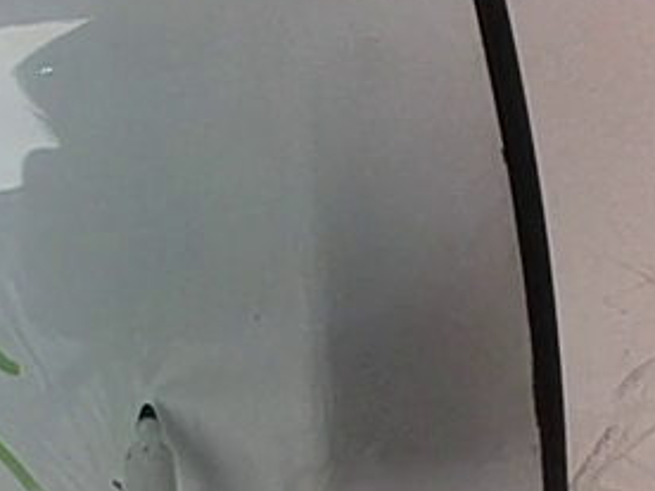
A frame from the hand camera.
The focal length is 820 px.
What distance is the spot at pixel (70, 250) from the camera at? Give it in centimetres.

13.5 centimetres

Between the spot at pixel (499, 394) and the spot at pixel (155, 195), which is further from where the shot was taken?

The spot at pixel (499, 394)

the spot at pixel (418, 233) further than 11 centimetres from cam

Yes

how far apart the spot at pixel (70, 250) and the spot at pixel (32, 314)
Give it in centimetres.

1.4 centimetres

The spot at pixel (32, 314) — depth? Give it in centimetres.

13.7 centimetres

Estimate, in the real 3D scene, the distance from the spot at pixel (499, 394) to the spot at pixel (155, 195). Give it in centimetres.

7.7 centimetres

